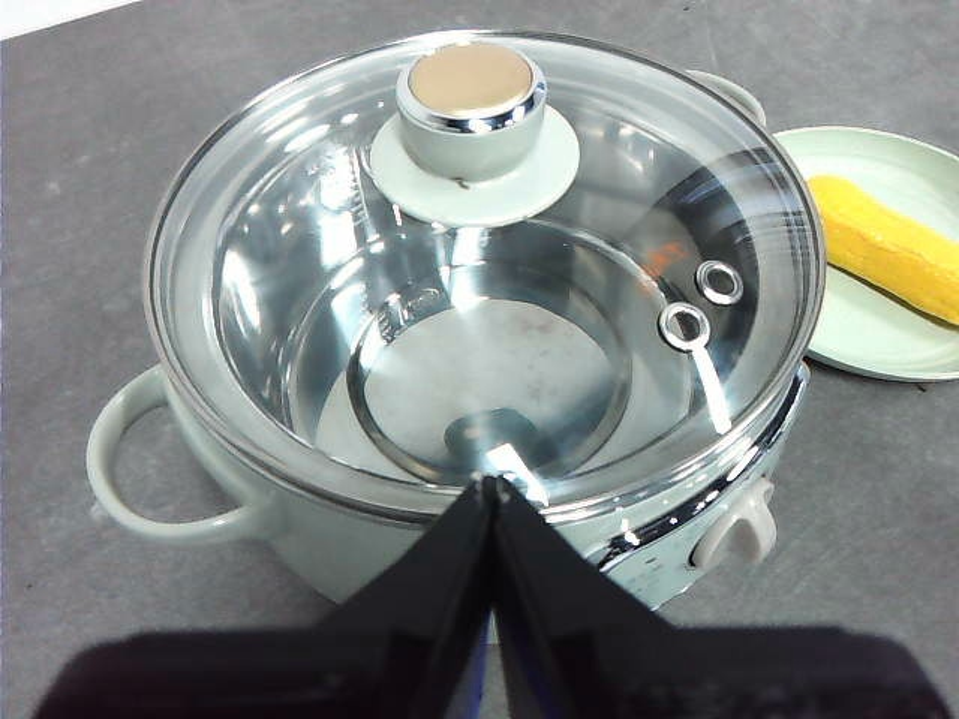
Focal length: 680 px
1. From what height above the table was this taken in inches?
12.5 inches.
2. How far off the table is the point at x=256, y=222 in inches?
4.6 inches.
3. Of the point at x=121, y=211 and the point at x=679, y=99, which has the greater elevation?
The point at x=679, y=99.
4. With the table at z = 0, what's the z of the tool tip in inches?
7.6 inches.
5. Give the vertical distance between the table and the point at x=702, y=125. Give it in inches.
5.6 inches.
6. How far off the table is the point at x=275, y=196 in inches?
4.7 inches.
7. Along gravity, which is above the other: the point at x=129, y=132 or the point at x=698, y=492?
The point at x=698, y=492.
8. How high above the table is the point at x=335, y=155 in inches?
4.8 inches.
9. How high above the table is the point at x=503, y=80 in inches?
7.7 inches.
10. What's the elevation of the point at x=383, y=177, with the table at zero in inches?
6.6 inches.
